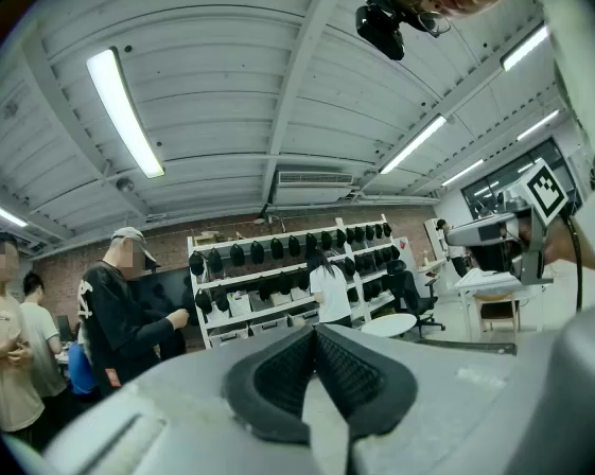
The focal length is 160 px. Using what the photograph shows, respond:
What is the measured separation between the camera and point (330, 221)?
3.055 meters

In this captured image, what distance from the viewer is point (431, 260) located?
3.611 m

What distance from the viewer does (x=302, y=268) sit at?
75.57 inches

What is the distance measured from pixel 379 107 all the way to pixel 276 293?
258.0 centimetres

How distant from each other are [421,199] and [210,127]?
491.0 cm

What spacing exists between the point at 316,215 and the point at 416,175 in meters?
2.722

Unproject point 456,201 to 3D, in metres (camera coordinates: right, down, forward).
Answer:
(4.855, -1.183, 3.575)

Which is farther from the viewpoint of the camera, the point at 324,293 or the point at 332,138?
the point at 332,138

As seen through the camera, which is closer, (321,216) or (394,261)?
(394,261)

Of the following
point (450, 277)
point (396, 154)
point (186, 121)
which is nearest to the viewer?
point (186, 121)

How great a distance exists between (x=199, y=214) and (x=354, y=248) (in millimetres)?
2610

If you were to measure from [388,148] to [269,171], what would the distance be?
195.1cm

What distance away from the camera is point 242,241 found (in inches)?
72.14

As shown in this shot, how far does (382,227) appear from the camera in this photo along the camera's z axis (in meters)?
2.495

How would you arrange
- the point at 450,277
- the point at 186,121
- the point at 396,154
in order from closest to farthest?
the point at 186,121
the point at 396,154
the point at 450,277

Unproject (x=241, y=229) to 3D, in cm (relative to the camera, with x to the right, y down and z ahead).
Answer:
(-91.2, -13.2, 254.6)

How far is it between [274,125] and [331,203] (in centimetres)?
187.0

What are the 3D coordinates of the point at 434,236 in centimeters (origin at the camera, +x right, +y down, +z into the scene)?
(396.8, -6.4, 374.9)

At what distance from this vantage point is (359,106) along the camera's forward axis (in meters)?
1.479

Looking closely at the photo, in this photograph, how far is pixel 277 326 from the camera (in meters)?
1.623

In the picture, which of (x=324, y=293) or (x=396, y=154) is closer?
(x=324, y=293)

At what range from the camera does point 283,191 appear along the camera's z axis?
2.344 metres

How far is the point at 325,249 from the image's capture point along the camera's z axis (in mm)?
2113
